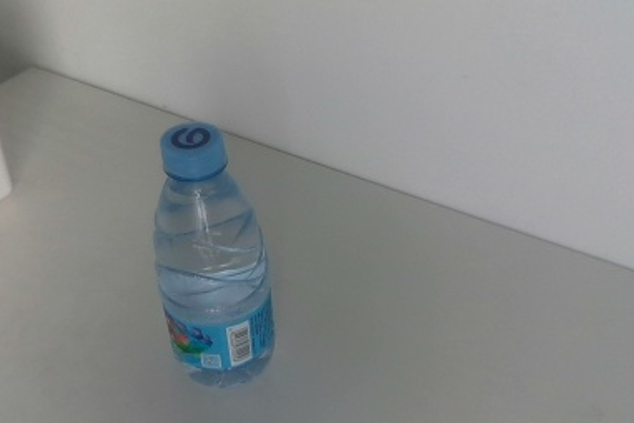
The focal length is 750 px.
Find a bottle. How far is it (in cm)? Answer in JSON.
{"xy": [212, 263], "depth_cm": 40.1}
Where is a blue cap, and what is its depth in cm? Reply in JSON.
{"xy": [193, 144], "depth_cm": 37.4}
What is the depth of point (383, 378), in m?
0.475
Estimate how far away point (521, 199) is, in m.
0.554
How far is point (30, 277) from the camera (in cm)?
56.0
